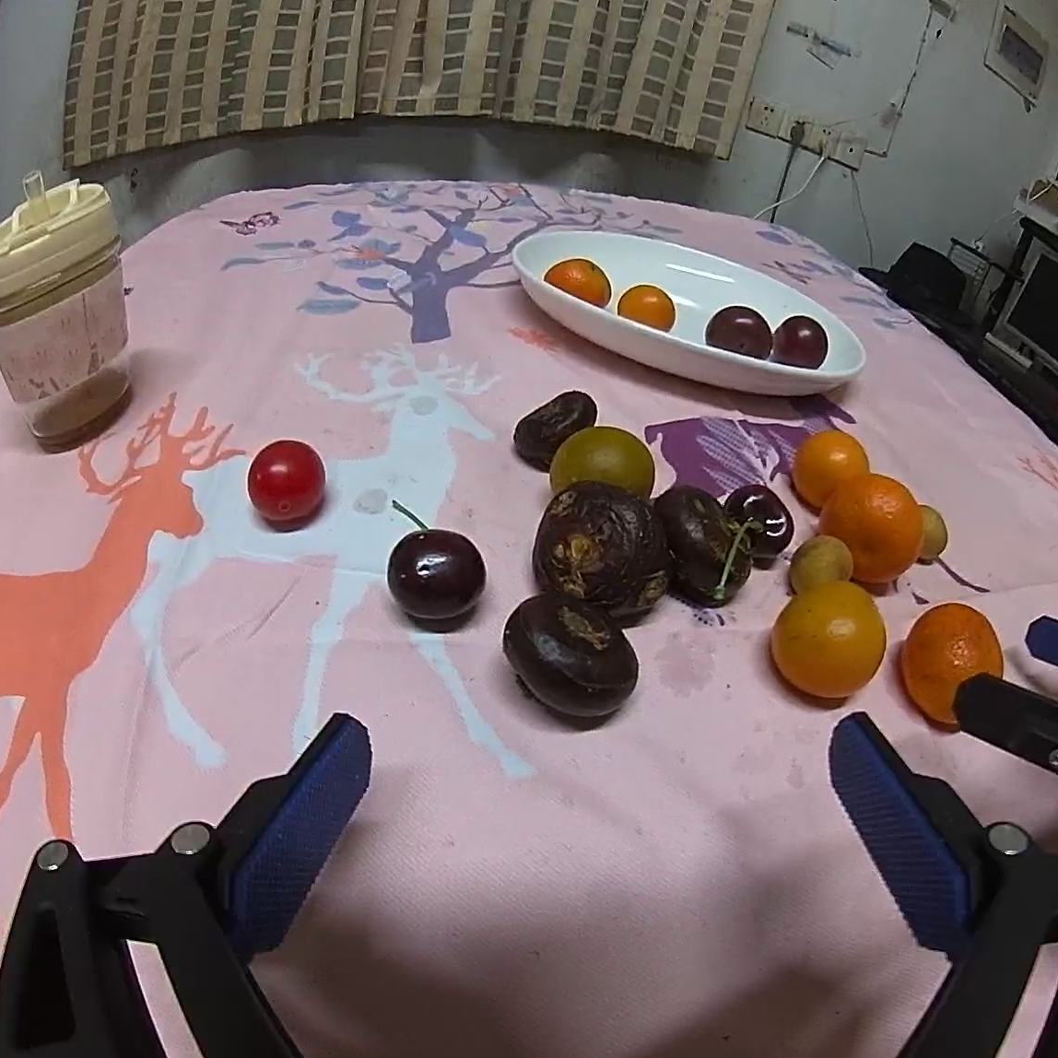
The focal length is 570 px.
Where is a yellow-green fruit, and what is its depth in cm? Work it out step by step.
Position in the image: (598, 453)
Opposite edges: (553, 457), (653, 463)
Size in the image = sqrt((653 - 553)**2 + (463 - 457)**2) = 100 px
Physical size ~ 3.7 cm
Distance from the camera = focal length * physical size / size in the image = 570 * 3.7 / 100 = 21.1 cm
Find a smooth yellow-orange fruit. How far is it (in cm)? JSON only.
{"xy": [828, 637], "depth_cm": 15.8}
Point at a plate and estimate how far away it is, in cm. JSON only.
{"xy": [700, 283], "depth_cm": 44.0}
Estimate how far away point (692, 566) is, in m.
0.182
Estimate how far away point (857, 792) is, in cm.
9.6
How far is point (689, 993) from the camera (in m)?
0.105
